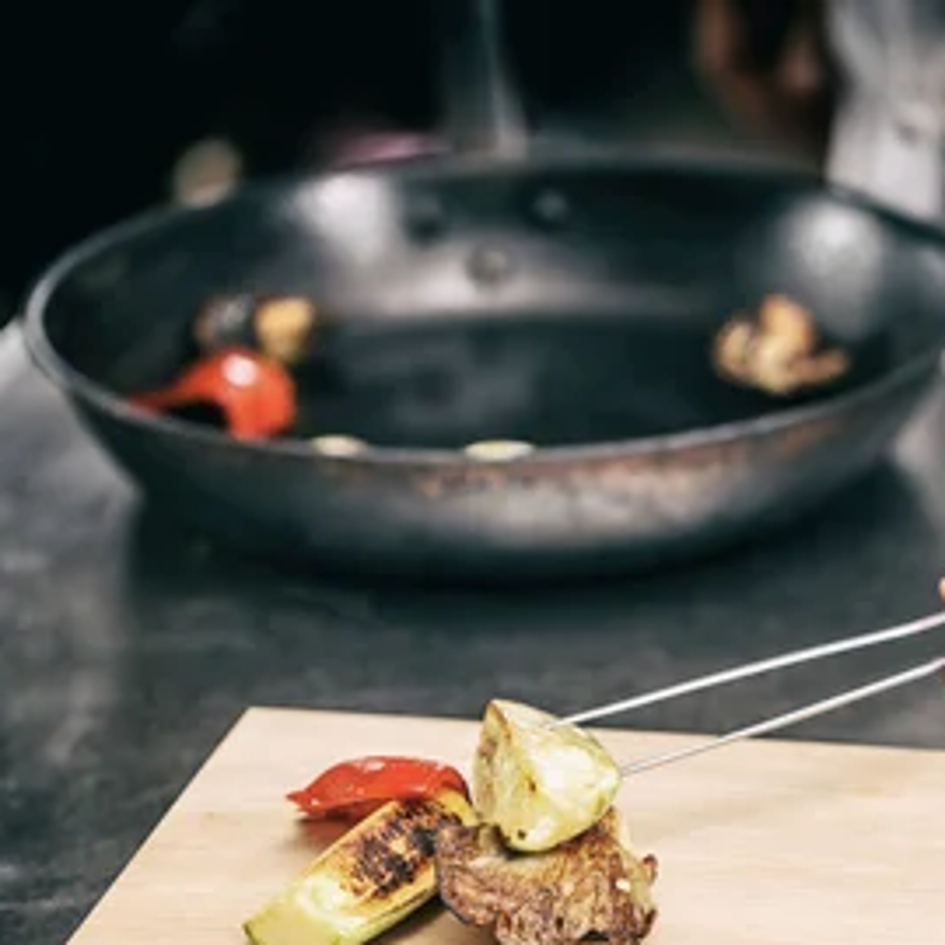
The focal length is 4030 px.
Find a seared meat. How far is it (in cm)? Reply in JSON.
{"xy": [551, 894], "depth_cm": 100.7}
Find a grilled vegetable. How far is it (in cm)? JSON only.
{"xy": [362, 883], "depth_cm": 101.7}
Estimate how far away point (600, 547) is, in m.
1.245
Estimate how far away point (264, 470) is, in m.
1.217
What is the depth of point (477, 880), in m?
1.019
